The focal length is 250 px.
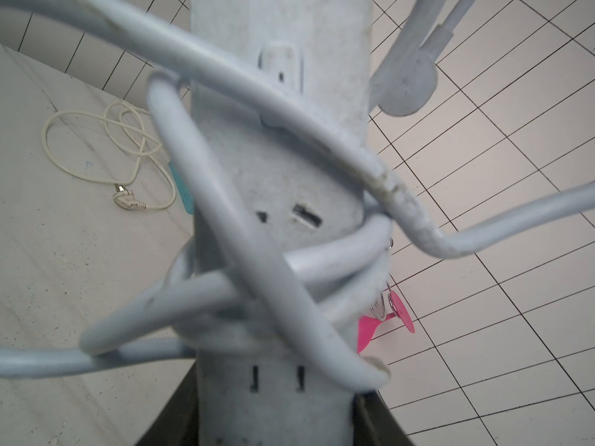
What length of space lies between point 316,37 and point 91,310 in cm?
42.5

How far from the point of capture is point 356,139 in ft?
0.207

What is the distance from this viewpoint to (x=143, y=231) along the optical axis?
0.459 meters

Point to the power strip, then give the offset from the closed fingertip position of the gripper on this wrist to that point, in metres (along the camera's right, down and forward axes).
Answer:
(276,174), offset (0.003, -0.062, -0.030)

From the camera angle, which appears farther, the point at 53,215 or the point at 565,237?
the point at 565,237

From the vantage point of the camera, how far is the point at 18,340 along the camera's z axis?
254 millimetres

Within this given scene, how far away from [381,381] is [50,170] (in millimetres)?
542

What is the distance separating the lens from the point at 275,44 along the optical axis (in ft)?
0.204

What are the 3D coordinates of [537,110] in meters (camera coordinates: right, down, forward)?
(0.437, -0.193, 0.500)

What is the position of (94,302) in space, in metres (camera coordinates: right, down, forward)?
(-0.292, 0.107, 0.334)

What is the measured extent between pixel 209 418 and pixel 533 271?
0.612 m

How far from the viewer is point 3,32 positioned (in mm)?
442

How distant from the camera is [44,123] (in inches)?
16.11

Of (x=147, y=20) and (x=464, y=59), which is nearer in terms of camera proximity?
(x=147, y=20)

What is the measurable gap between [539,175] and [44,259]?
811 millimetres

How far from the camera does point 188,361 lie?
40.0 centimetres

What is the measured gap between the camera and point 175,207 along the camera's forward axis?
56.5 cm

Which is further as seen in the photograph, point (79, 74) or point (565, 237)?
point (79, 74)
